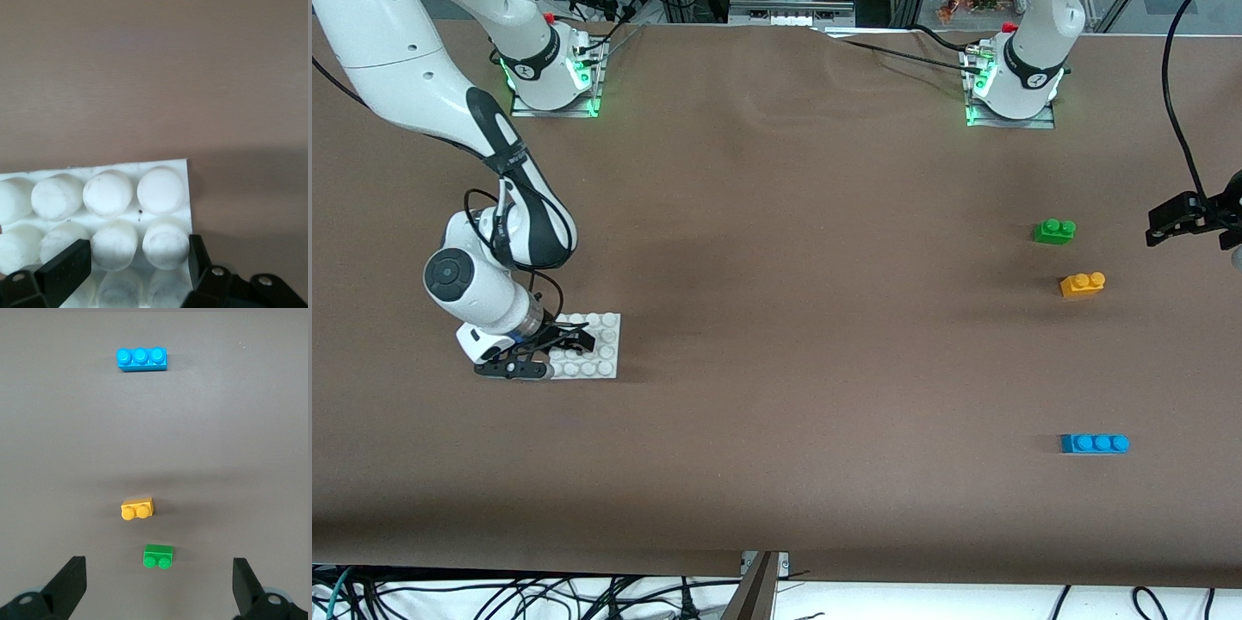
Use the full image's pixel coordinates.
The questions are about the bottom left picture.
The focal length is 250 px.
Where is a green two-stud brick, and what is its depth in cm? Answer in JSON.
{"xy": [158, 556], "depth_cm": 53.9}
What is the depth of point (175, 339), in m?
0.499
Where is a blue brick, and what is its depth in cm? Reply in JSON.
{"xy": [141, 358], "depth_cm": 45.5}
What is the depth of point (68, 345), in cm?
50.0
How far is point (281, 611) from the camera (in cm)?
9.8
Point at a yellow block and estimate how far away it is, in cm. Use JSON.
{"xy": [136, 508], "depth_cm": 52.6}
